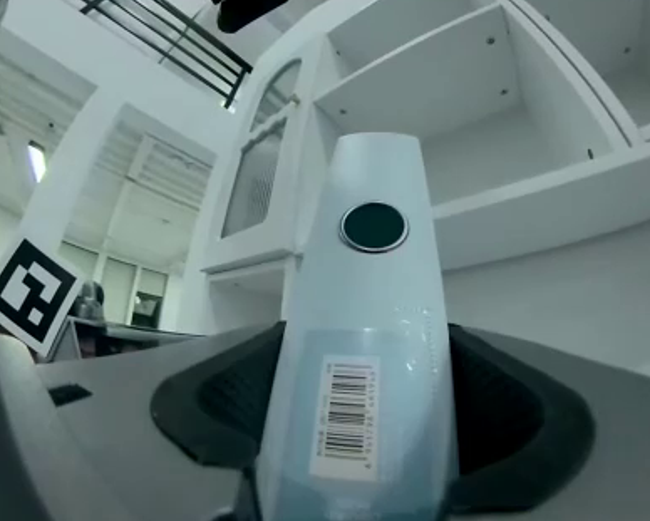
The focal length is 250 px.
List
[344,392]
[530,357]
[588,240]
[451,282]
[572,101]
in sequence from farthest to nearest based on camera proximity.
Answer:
[451,282] > [588,240] > [572,101] > [344,392] > [530,357]

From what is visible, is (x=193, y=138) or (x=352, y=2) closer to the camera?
(x=352, y=2)

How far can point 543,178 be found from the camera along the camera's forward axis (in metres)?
0.160

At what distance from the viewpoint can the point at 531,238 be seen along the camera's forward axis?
0.895 feet

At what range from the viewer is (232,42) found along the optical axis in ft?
8.992

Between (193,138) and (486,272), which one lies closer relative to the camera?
(486,272)

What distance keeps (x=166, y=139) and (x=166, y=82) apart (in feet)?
1.371

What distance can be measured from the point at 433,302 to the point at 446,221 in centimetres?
17.2

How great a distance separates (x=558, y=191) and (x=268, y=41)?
407.9 cm

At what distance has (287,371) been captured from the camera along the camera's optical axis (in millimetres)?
88

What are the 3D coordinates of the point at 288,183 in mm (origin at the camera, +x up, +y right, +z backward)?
(119, -59, -390)

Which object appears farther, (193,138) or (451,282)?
(193,138)

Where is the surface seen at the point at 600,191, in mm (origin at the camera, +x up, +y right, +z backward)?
(49, 257, -148)

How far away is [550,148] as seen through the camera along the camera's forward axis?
11.88 inches

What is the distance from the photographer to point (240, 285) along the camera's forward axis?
55.2 centimetres

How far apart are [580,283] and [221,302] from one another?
66.5 cm

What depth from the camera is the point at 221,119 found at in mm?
1758

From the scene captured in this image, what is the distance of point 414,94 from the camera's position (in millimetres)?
395

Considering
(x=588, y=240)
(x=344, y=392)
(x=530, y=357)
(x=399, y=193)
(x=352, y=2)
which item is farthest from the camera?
(x=352, y=2)

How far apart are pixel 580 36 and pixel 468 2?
1.081 feet

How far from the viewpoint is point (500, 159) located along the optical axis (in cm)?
38.7

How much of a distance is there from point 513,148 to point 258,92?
710mm

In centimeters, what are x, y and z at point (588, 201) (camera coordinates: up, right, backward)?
(4.4, 26.3, -16.9)
